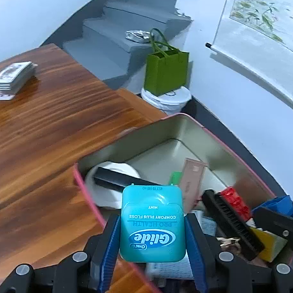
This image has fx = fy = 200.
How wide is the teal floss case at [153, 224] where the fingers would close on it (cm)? 3.7 cm
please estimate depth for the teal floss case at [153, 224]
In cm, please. 11.0 cm
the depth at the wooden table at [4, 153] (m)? 0.259 m
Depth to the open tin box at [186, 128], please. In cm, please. 28.9 cm
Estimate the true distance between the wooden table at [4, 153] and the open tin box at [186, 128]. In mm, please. 301 mm
